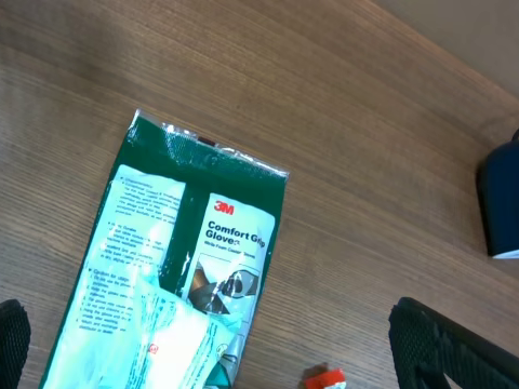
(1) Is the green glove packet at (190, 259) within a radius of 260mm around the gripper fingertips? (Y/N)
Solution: Y
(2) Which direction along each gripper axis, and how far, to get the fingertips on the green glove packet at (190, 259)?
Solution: 17mm left / 81mm down / 136mm forward
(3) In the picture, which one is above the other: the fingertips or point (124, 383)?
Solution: the fingertips
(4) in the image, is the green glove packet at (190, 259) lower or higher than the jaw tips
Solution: higher
